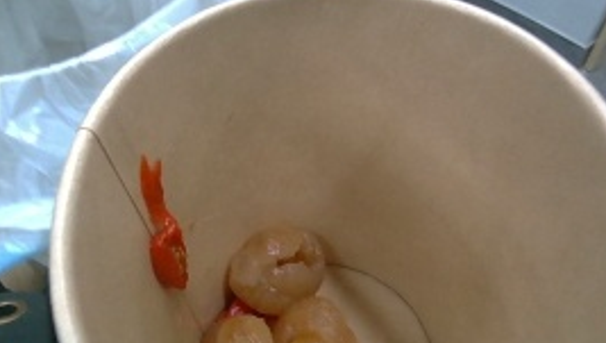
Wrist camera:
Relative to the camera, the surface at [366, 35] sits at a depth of 97 millimeters.
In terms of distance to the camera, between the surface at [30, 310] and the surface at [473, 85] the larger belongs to the surface at [473, 85].
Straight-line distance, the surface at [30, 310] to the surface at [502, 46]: 85 millimeters.
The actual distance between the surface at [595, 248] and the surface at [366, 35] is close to 54 millimeters.
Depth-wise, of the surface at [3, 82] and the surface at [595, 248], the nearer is the surface at [595, 248].
